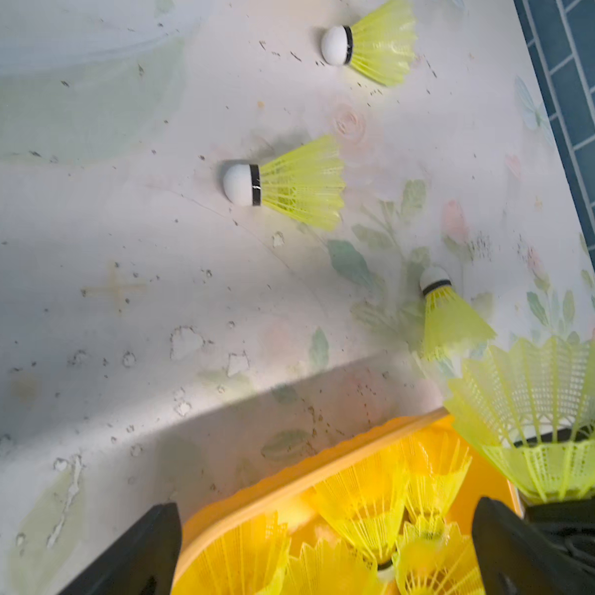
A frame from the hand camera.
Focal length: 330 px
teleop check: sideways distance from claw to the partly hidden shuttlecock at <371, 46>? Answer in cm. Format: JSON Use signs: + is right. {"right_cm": 4.1}
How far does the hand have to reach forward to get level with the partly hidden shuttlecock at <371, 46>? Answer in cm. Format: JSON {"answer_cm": 30.3}
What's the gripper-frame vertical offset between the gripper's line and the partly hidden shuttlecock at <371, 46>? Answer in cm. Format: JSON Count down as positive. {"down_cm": -15.6}
